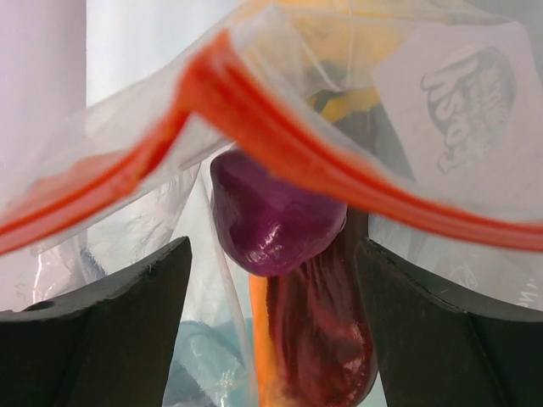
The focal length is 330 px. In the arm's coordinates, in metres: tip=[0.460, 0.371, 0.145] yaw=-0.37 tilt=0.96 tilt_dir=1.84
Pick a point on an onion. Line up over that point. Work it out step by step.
Onion: at (271, 220)
Spot straight below the gripper: (271, 240)
Offset right in the image ≈ 0.000 m
Offset up in the image ≈ 0.009 m
Image right, in the arm's axes = (cos(yaw), sin(yaw)) = (cos(-0.37), sin(-0.37)) = (0.932, -0.362)
Image up, in the arm's axes = (-sin(yaw), cos(yaw)) = (0.362, 0.932)
Move = offset right * image right + offset up * image up = 0.000 * (0.932, -0.362) + 0.009 * (0.362, 0.932) = (0.003, 0.008) m
Goal = tip + move = (0.460, 0.371) + (0.003, 0.008) = (0.463, 0.379) m
Length of the move = sqrt(0.003^2 + 0.008^2) = 0.009 m
Lined up before moving (within 0.02 m)? 0.009 < 0.02, so yes
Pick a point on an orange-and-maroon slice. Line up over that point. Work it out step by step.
Orange-and-maroon slice: at (322, 339)
Spot straight below the gripper: (271, 240)
Offset right in the image ≈ 0.001 m
Offset up in the image ≈ -0.070 m
Image right, in the arm's axes = (cos(yaw), sin(yaw)) = (cos(-0.37), sin(-0.37)) = (0.932, -0.362)
Image up, in the arm's axes = (-sin(yaw), cos(yaw)) = (0.362, 0.932)
Move = offset right * image right + offset up * image up = 0.001 * (0.932, -0.362) + (-0.070) * (0.362, 0.932) = (-0.024, -0.066) m
Goal = tip + move = (0.460, 0.371) + (-0.024, -0.066) = (0.436, 0.305) m
Length of the move = sqrt((-0.024)^2 + (-0.066)^2) = 0.070 m
Lined up before moving (within 0.02 m)? 0.070 >= 0.02, so no
